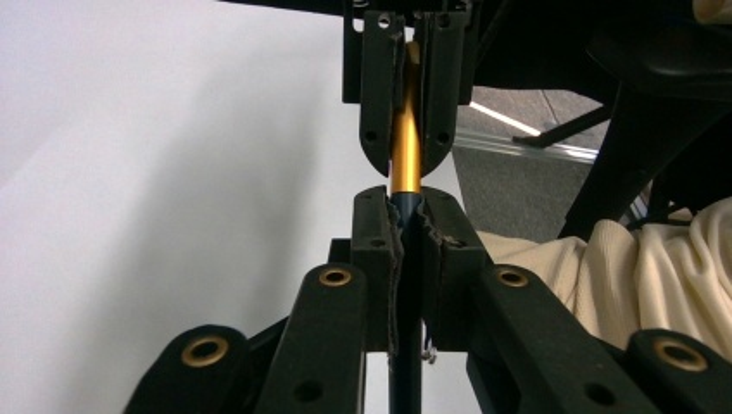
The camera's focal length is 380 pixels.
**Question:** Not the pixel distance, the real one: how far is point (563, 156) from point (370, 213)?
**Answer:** I'd say 55.8 inches.

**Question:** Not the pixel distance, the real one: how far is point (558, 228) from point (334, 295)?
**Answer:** I'd say 46.9 inches.

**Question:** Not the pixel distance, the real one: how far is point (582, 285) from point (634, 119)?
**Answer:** I'd say 6.5 inches.

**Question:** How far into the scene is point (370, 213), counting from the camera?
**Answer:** 3.7 inches, roughly.

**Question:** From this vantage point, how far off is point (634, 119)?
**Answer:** Depth: 13.1 inches.

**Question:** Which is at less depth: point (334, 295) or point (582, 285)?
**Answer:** Point (334, 295) is closest.

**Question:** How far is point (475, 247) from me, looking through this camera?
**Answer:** Roughly 3.0 inches from the viewpoint.

